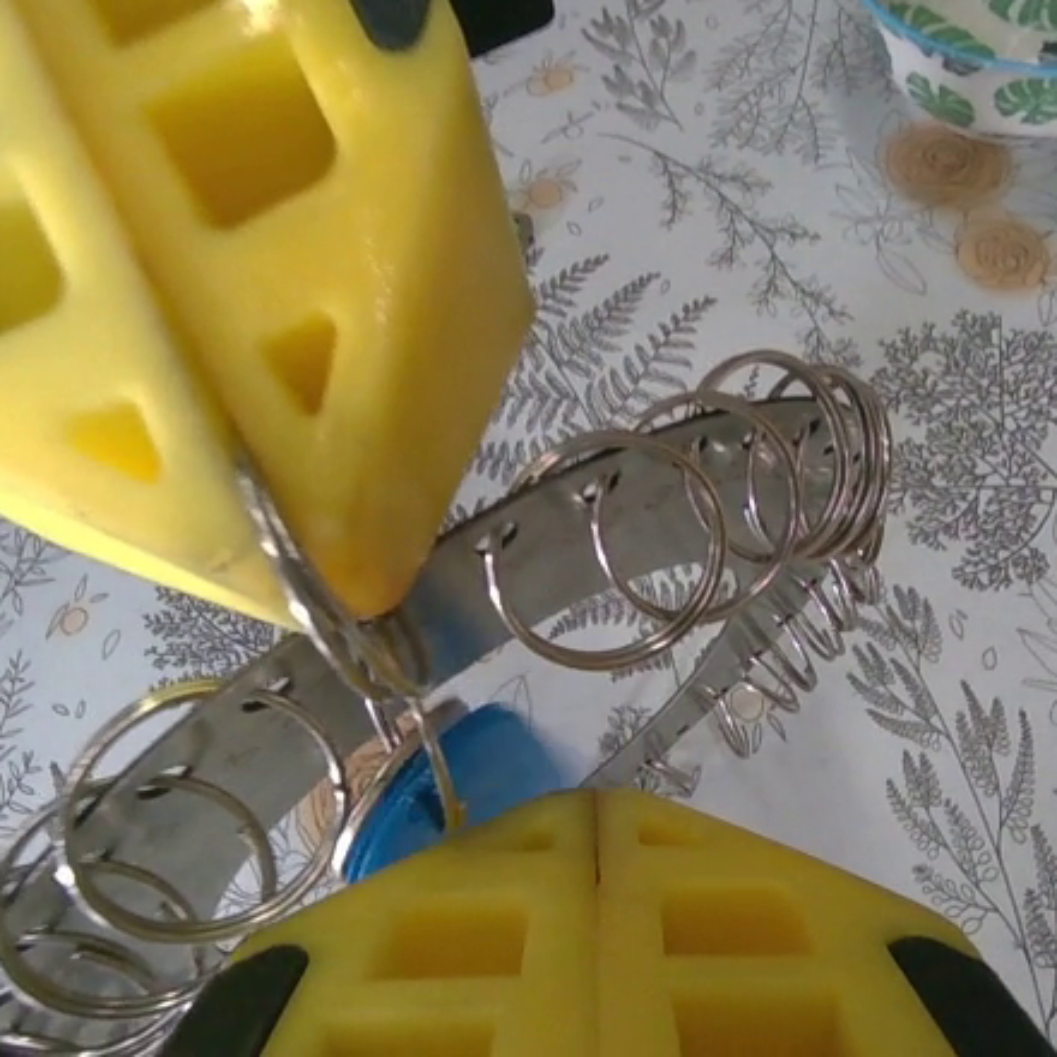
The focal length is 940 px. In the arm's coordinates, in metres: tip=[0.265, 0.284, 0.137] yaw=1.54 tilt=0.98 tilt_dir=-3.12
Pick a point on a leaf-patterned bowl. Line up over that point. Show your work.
Leaf-patterned bowl: at (1034, 18)
Going straight down, the gripper lands at: (641, 942)
Gap right in the image: about 0.145 m
Gap up in the image: about 0.272 m
Image right, in the arm's axes = (cos(yaw), sin(yaw)) = (cos(1.54), sin(1.54)) = (0.031, 1.000)
Image up, in the arm's axes = (-sin(yaw), cos(yaw)) = (-1.000, 0.031)
Move = gap right * image right + gap up * image up = 0.145 * (0.031, 1.000) + 0.272 * (-1.000, 0.031) = (-0.268, 0.153) m
Target = tip + move = (0.265, 0.284) + (-0.268, 0.153) = (-0.003, 0.437) m
Length of the move = sqrt((-0.268)^2 + 0.153^2) = 0.309 m
Lined up already (within 0.02 m)? 0.309 >= 0.02, so no
